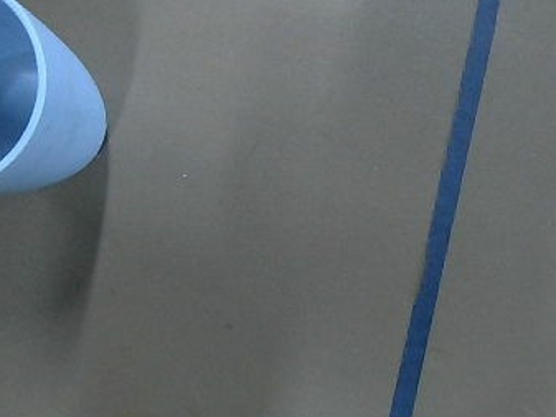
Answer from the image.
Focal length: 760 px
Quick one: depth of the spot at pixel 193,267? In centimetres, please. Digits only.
36.0

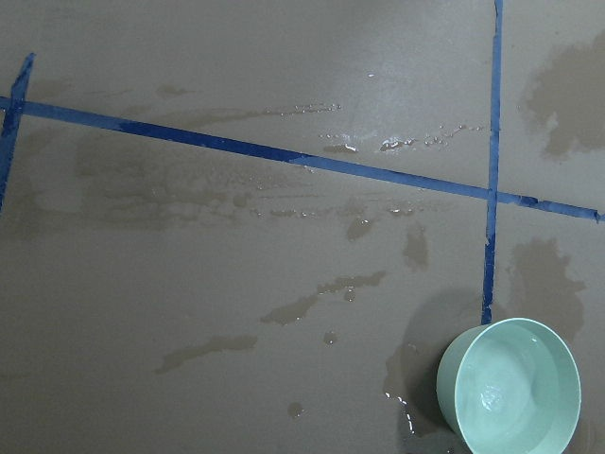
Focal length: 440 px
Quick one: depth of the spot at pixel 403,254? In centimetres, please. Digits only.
37.8

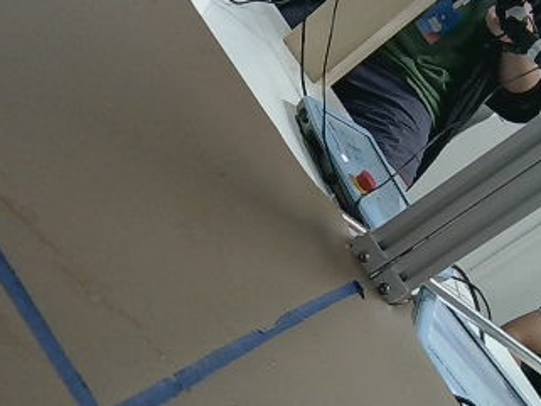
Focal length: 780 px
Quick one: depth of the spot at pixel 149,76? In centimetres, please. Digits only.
56.9

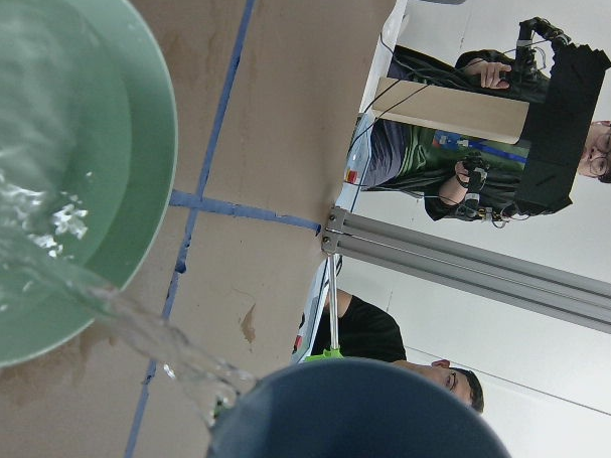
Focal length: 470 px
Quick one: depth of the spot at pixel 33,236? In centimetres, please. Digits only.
17.5

